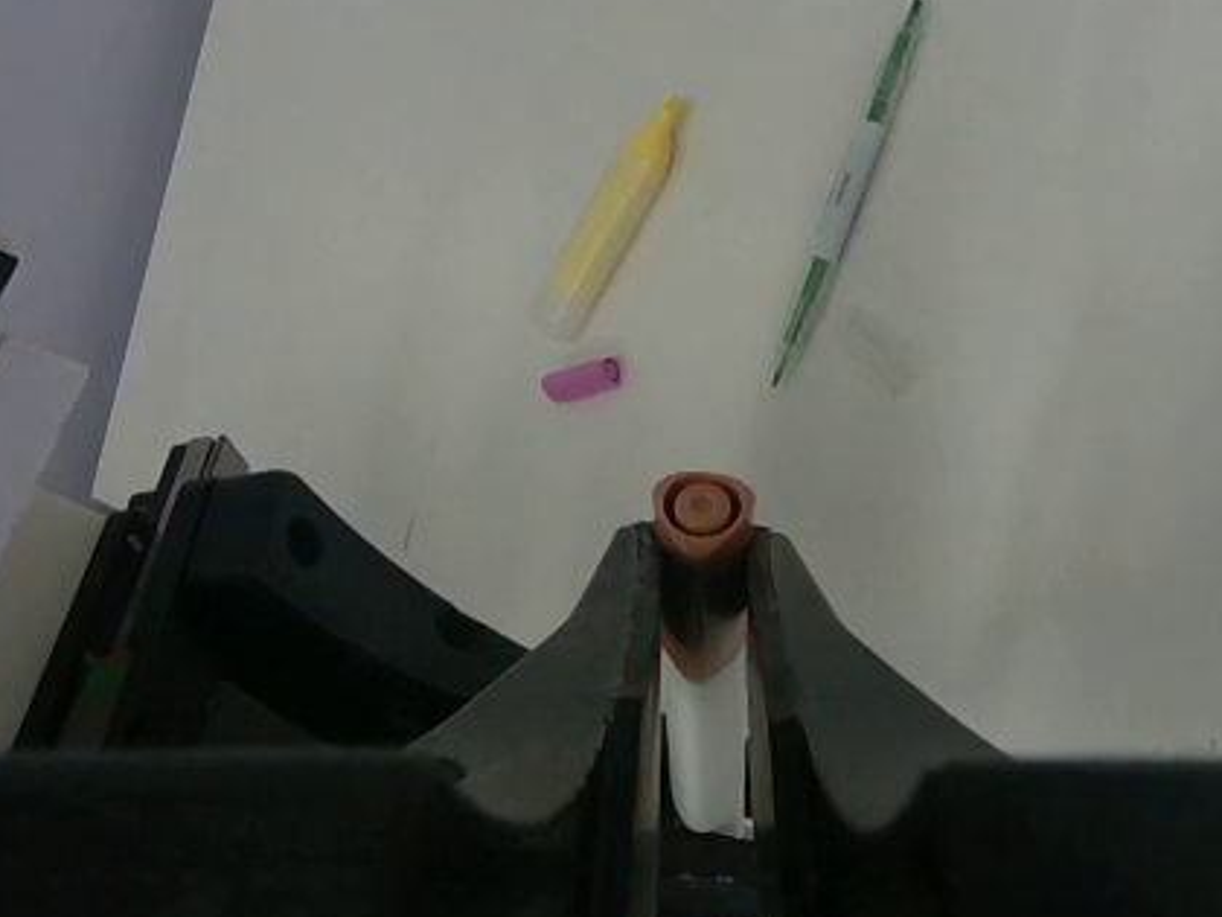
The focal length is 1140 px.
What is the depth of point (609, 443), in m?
0.431
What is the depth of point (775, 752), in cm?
8.2
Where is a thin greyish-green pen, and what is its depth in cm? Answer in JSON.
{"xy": [868, 141], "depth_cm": 37.9}
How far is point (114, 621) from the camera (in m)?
0.160
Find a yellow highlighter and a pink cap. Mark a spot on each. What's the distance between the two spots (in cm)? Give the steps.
Yellow highlighter: at (641, 167), depth ≈ 42.9 cm
Pink cap: at (583, 379), depth ≈ 43.3 cm
Gap in the image plane ≈ 8.3 cm
Depth gap = 43.3 - 42.9 = 0.4 cm
Distance = √(gap in the image plane² + depth gap²) = √(8.3² + 0.4²) = 8.3 cm
